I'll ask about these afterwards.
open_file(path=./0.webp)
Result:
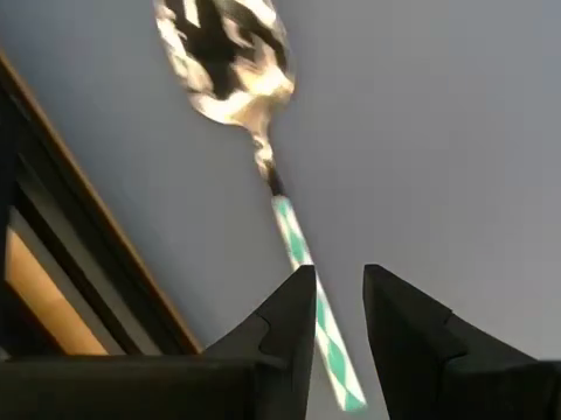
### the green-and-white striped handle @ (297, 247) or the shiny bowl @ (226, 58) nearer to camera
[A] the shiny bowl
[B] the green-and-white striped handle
[A] the shiny bowl

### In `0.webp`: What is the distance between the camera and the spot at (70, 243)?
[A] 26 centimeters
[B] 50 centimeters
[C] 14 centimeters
[C] 14 centimeters

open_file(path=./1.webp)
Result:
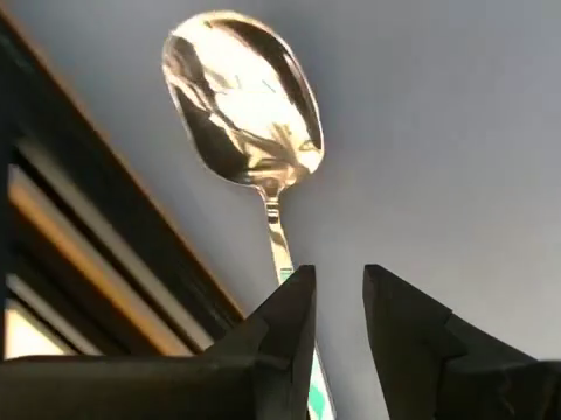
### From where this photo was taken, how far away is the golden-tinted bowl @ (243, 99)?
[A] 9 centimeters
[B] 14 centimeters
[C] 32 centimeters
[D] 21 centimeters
[A] 9 centimeters

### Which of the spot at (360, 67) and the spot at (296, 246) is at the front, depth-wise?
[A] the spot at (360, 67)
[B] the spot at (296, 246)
[A] the spot at (360, 67)

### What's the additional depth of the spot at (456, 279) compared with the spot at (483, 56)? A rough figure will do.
3 centimeters.

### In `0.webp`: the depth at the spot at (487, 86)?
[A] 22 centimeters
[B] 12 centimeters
[B] 12 centimeters

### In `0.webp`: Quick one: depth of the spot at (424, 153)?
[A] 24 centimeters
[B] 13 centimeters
[B] 13 centimeters

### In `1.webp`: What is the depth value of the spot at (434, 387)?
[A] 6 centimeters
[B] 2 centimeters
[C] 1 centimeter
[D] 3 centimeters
[A] 6 centimeters

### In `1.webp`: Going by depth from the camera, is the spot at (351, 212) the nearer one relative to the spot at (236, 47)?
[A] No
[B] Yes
[A] No

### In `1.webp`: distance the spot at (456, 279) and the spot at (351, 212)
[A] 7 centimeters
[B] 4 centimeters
[B] 4 centimeters

